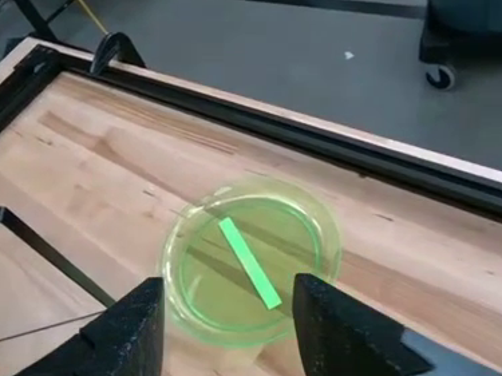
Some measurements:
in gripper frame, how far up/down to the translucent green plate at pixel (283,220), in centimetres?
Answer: down: 7.8
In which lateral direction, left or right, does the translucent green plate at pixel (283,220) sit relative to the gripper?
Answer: right
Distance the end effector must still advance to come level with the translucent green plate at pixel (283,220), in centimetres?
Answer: 26.2
